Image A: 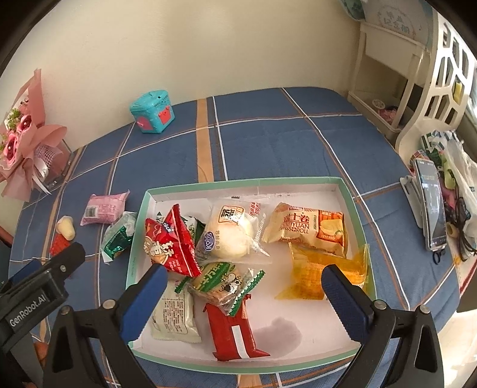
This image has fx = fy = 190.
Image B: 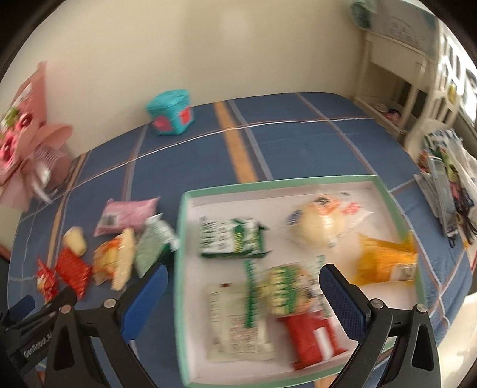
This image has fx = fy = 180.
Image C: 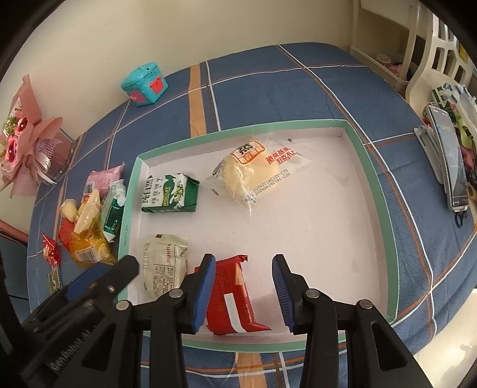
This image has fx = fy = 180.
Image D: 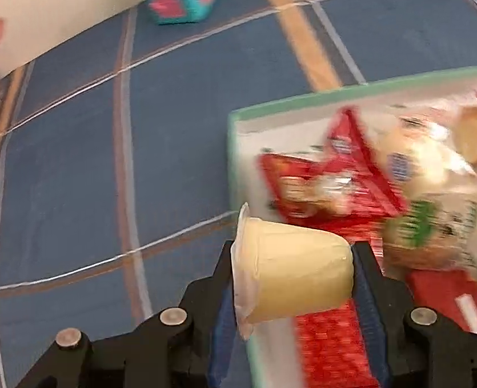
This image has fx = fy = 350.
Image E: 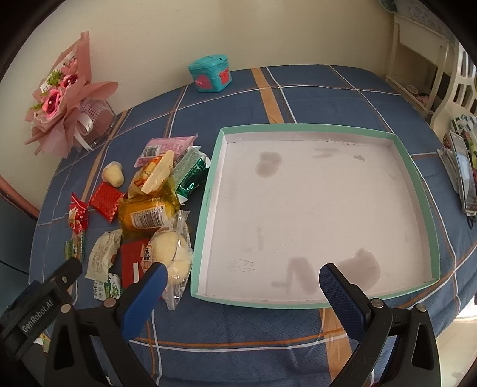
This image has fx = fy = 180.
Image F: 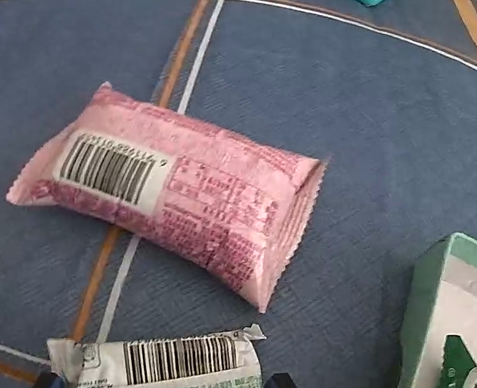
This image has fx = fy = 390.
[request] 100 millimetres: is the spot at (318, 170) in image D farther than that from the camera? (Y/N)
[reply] Y.
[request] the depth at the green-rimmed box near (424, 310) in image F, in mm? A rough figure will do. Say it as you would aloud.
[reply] One hundred twenty millimetres.
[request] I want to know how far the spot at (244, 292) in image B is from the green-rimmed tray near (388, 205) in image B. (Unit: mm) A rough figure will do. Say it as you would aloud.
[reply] Two hundred thirty-seven millimetres.
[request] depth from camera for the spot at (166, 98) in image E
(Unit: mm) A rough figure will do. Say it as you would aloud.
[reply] Four hundred nineteen millimetres.
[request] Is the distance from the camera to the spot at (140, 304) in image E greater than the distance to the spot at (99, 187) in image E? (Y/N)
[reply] N.
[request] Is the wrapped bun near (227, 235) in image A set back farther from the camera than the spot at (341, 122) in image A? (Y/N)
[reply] N.
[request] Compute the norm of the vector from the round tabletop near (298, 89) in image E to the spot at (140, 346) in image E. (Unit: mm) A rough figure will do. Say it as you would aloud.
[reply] Five hundred thirty-four millimetres.
